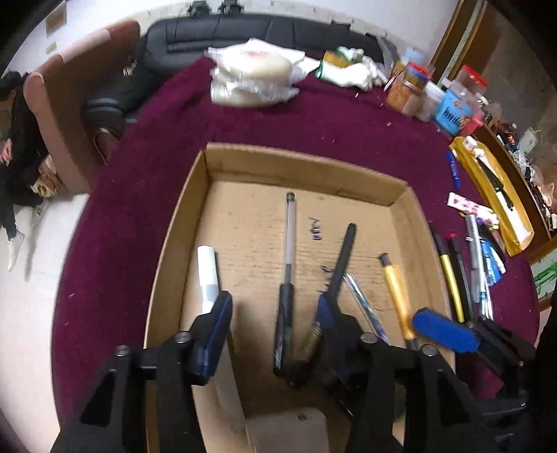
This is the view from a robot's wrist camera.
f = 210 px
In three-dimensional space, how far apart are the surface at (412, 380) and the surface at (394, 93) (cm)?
54.2 cm
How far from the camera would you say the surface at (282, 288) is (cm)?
14.4 cm
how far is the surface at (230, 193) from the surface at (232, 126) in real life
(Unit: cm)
11.4 cm
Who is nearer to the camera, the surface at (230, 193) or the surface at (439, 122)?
the surface at (230, 193)
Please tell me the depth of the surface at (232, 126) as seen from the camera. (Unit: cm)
23.7 cm
